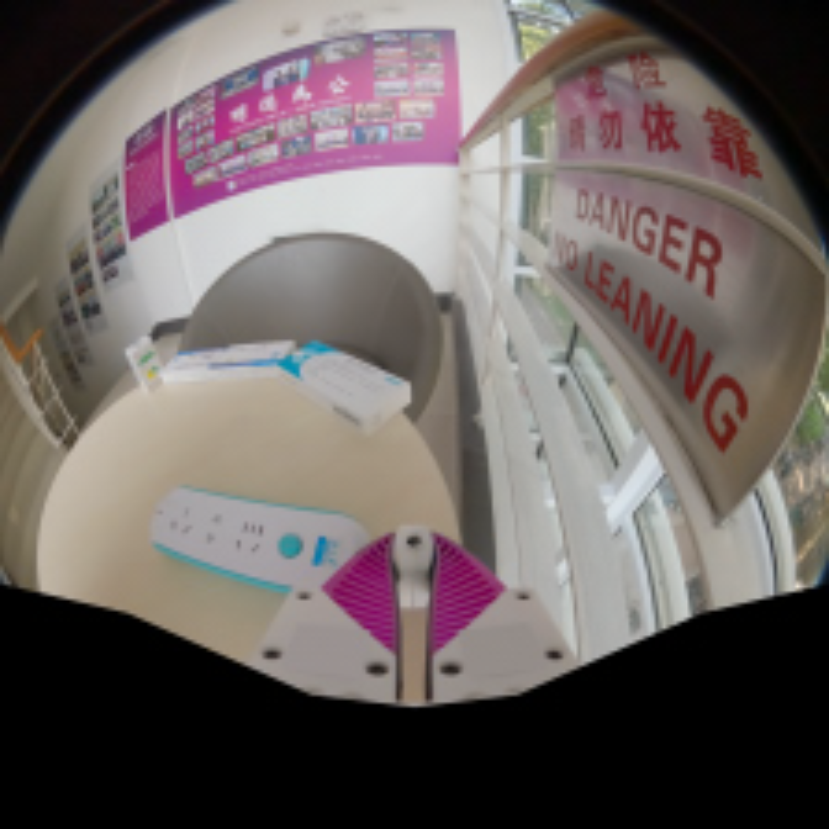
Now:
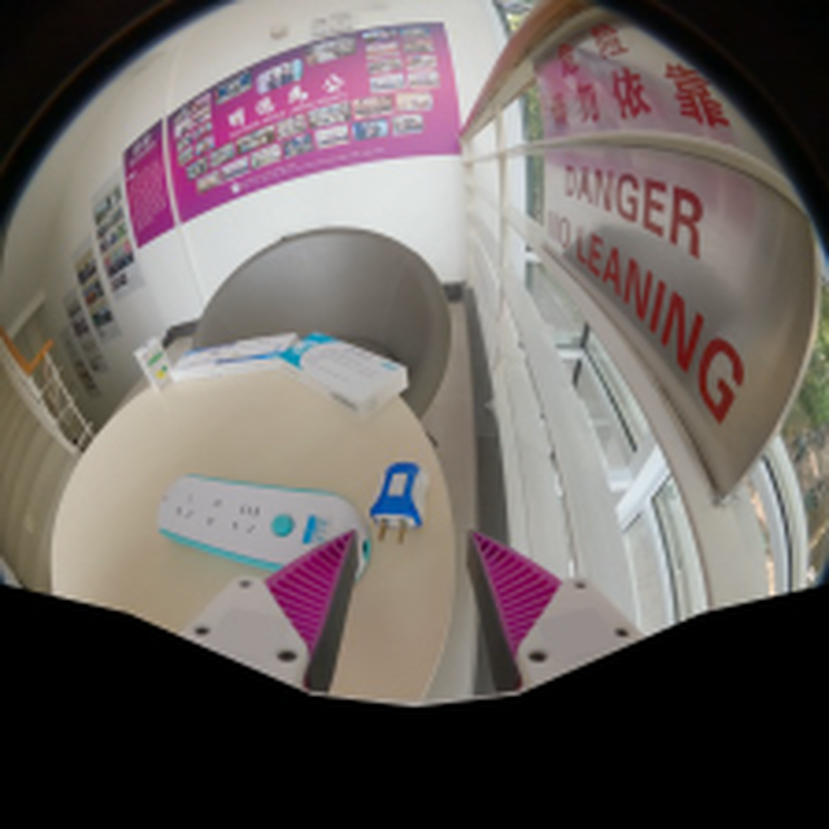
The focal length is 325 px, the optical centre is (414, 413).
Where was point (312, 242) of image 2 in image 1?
[307, 246]
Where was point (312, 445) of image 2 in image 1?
[314, 460]
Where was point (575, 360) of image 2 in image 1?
[559, 375]
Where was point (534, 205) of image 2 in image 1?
[527, 219]
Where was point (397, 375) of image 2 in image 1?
[402, 390]
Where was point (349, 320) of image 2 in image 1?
[340, 327]
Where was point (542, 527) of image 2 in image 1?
[532, 542]
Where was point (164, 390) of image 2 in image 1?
[154, 391]
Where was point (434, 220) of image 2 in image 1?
[427, 229]
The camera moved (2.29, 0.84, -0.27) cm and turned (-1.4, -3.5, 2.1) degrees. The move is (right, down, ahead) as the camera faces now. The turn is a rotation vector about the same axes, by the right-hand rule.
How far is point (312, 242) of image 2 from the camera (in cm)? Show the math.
Match in image 1: (307, 246)
Lens distortion: too large to triangulate
Depth by eye ≈ 90.0 cm
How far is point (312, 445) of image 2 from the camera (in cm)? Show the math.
Match in image 1: (314, 460)
Lens distortion: small
Without the rotation = (314, 460) rotated by (1.4, 3.5, -2.1) degrees = (337, 454)
Parallax in x = 337 − 312 = 25 px
Pixels from centre = 337 − 414 = -77 px
Depth = (focal length × move right − pixels from centre × move ahead) / parallax = (325 × 2.29 − (-77) × (-0.27)) / 25 = (744.25 − 20.79) / 25 = 723.46 / 25 = 28.9 cm
